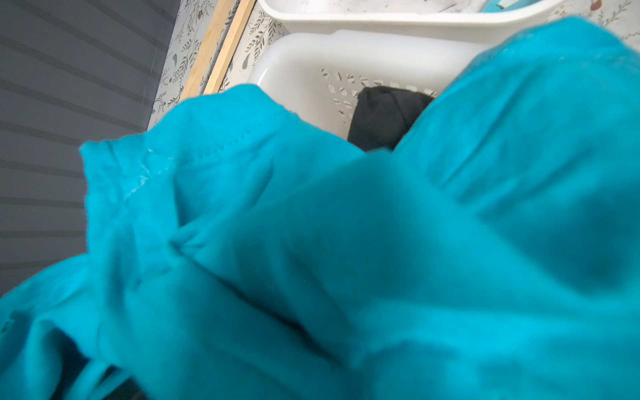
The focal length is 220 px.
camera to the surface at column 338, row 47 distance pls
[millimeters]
138 mm
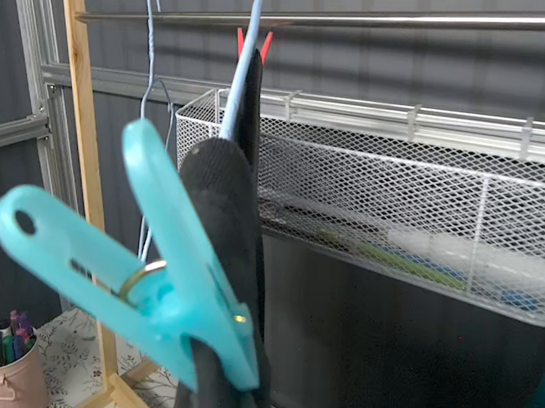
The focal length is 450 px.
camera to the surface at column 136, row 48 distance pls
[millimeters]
677 mm
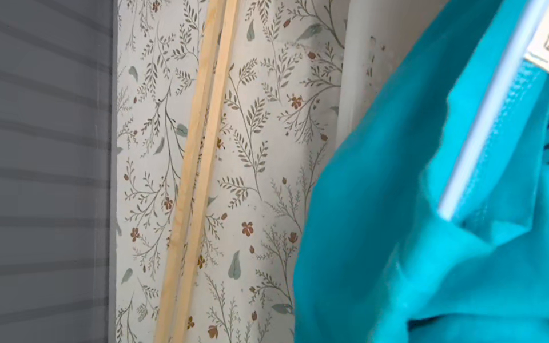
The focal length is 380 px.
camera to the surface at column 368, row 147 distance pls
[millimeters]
206 mm
